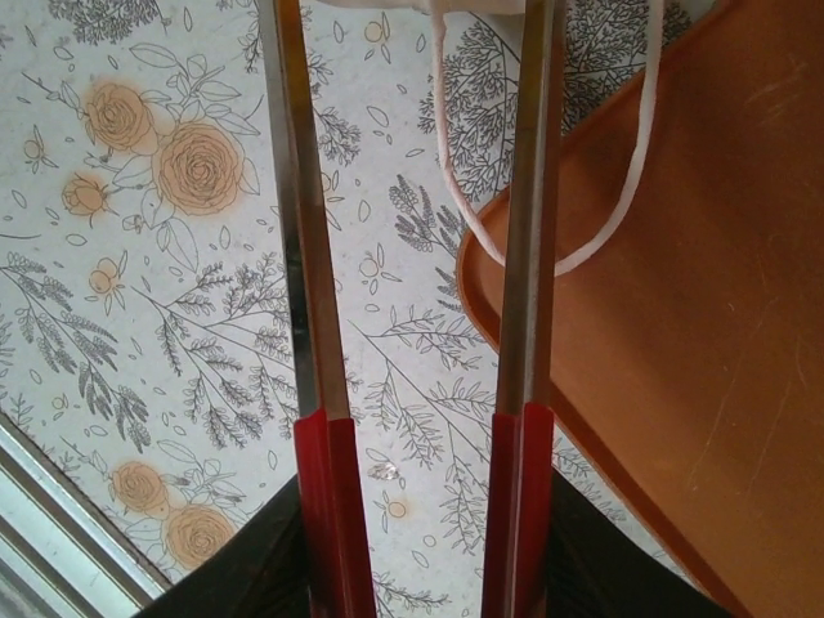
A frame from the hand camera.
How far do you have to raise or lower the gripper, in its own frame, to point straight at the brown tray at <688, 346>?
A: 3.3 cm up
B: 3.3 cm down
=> B
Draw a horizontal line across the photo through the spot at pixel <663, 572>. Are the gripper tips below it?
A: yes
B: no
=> B
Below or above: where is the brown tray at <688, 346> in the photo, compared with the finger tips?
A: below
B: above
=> B
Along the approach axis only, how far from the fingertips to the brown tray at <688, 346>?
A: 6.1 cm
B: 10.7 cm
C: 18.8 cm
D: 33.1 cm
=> B
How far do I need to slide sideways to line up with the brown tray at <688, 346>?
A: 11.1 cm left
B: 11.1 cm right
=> B
